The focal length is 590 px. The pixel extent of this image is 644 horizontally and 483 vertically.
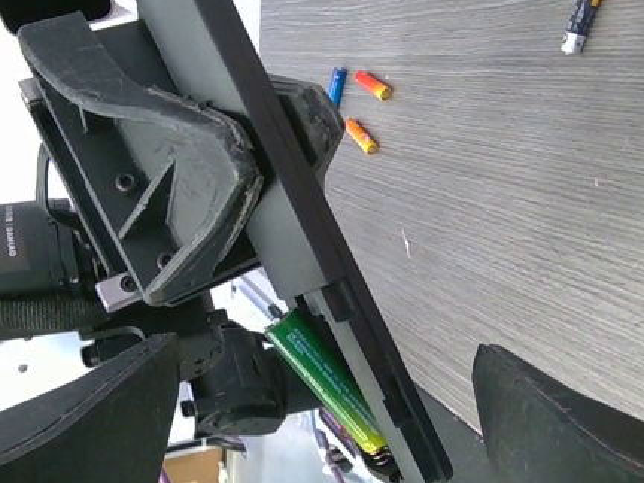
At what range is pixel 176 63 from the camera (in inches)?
5.87

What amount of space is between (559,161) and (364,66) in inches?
8.35

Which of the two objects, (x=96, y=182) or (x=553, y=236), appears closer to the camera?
(x=96, y=182)

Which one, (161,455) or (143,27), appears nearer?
(161,455)

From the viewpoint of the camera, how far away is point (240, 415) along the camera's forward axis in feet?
1.464

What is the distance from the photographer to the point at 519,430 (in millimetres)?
109

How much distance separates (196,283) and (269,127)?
74 millimetres

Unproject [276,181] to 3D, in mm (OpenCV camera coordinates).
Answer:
(-10, -13, 132)

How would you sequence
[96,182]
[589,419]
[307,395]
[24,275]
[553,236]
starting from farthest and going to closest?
1. [307,395]
2. [553,236]
3. [24,275]
4. [96,182]
5. [589,419]

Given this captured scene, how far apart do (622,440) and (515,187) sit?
0.268m

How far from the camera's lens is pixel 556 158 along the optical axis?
305 millimetres

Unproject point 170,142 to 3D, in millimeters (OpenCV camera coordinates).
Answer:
(-39, -25, 153)

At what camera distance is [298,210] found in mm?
132

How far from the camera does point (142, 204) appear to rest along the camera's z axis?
0.564 ft

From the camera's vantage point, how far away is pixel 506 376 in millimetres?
119

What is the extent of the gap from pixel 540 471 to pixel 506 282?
0.256 m

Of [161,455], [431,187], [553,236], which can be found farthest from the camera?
[431,187]

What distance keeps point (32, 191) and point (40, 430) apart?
636mm

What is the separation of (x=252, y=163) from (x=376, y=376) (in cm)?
5.6

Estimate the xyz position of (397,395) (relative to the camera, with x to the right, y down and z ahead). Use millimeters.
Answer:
(18, 37, 136)

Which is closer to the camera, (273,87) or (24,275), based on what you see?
(273,87)

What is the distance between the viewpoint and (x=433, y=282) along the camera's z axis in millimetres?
408

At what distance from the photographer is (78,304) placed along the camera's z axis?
274 mm
